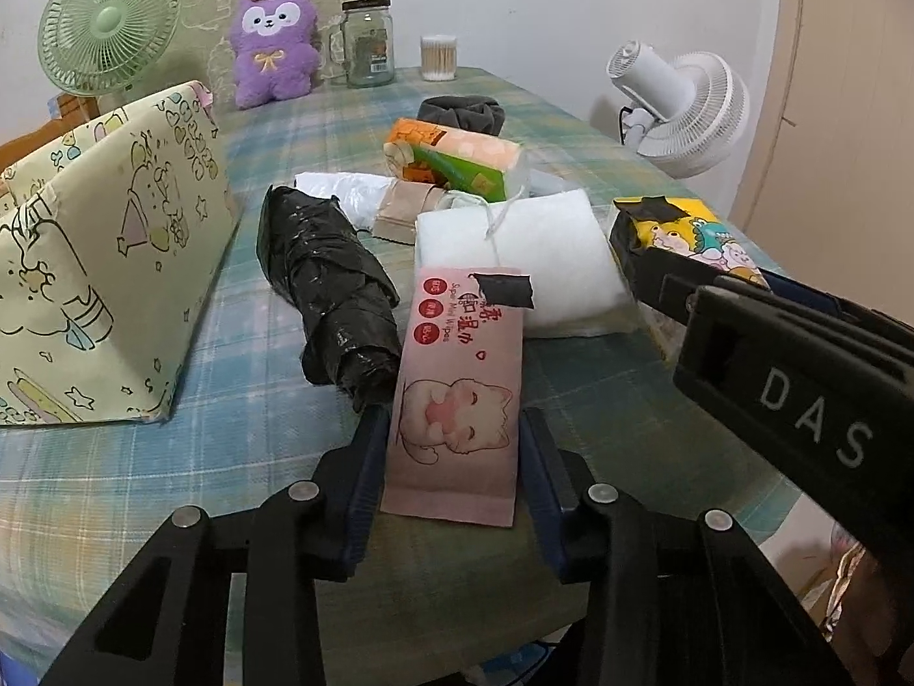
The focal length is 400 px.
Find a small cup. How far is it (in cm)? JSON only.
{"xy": [438, 47], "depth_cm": 50.1}
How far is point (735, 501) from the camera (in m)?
0.100
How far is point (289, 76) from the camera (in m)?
0.478
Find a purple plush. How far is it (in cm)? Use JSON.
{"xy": [276, 58], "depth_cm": 45.5}
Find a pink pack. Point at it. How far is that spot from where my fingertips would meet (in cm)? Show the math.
Where the fingertips would meet: at (447, 417), depth ≈ 13.1 cm
Pink pack: at (457, 399), depth ≈ 12.2 cm
Ahead = object depth - fingertip depth = 12.2 - 13.1 = -0.9 cm
Right of the fingertips ≈ 0.3 cm
Down from the fingertips ≈ -0.8 cm
Distance = √(ahead² + right² + down²) = √((-0.9)² + 0.3² + (-0.8)²) = 1.2 cm
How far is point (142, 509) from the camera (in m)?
0.096
